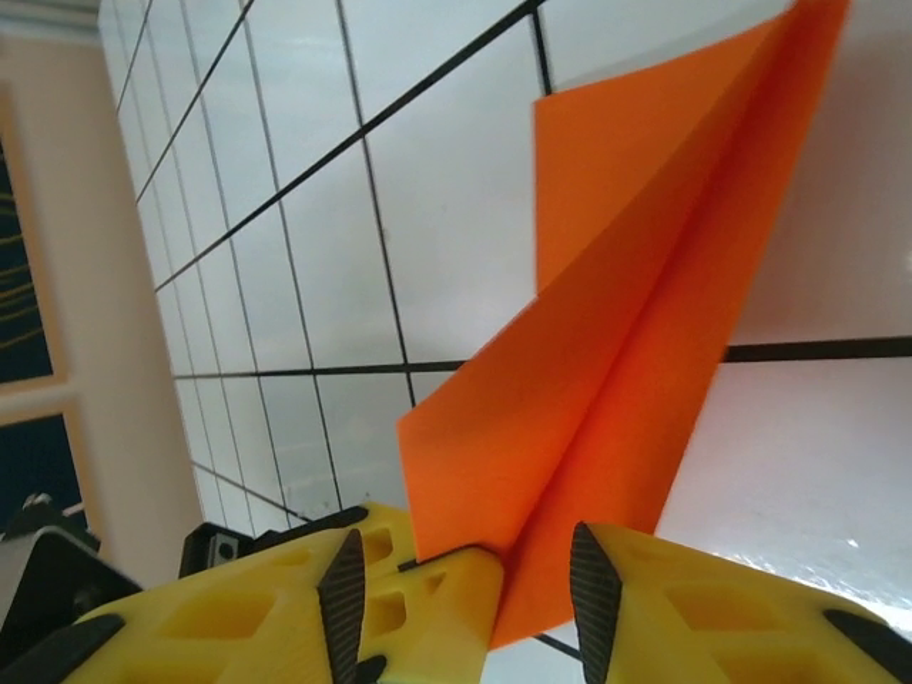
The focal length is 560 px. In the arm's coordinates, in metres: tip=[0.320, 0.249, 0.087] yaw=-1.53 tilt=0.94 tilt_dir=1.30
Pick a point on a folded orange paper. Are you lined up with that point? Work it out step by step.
Folded orange paper: at (643, 312)
Going straight down, the gripper lands at: (708, 444)
Offset right in the picture ~ -0.013 m
Offset up in the picture ~ 0.032 m
Picture right, in the arm's axes = (cos(yaw), sin(yaw)) = (cos(-1.53), sin(-1.53)) = (0.041, -0.999)
Picture up, in the arm's axes = (-sin(yaw), cos(yaw)) = (0.999, 0.041)
Move = offset right * picture right + offset up * picture up = -0.013 * (0.041, -0.999) + 0.032 * (0.999, 0.041) = (0.031, 0.014) m
Target = tip + move = (0.320, 0.249) + (0.031, 0.014) = (0.351, 0.263) m
Distance to move = sqrt(0.031**2 + 0.014**2) = 0.034 m
Lined up (within 0.02 m)? 0.034 >= 0.02, so no
